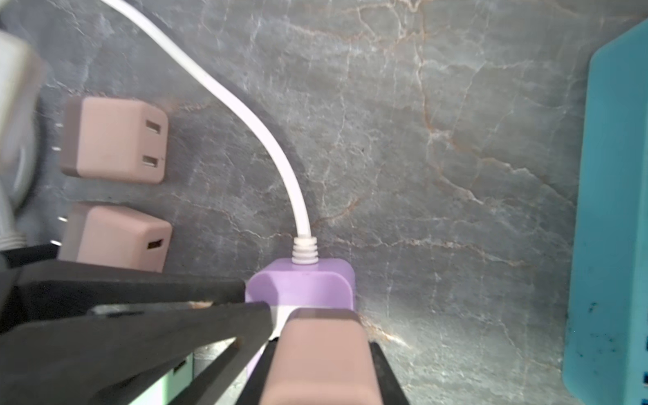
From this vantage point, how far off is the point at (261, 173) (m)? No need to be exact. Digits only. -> 0.16
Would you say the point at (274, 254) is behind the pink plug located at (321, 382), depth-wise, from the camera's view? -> yes
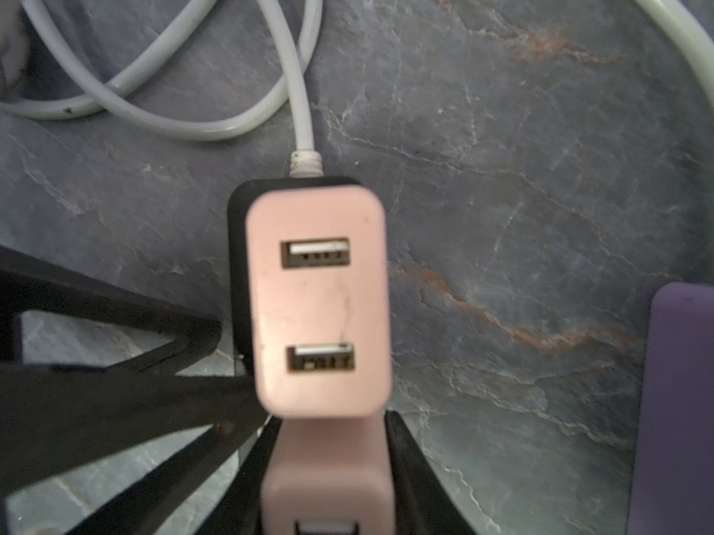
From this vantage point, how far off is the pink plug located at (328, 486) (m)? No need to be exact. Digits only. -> 0.06
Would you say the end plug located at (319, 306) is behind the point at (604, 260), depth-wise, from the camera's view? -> no
